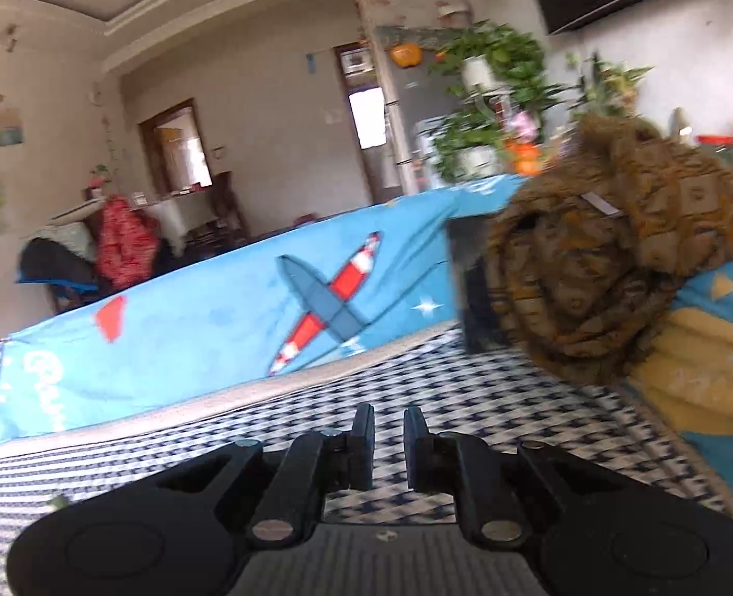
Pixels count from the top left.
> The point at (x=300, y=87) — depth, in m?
3.823 meters
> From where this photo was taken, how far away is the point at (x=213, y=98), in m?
3.820 meters
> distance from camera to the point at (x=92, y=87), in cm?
249.1 centimeters
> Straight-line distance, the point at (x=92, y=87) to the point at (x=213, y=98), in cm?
155.7 centimeters
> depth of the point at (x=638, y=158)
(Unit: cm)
18.5 centimeters
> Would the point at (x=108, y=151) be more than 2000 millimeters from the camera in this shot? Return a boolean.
true
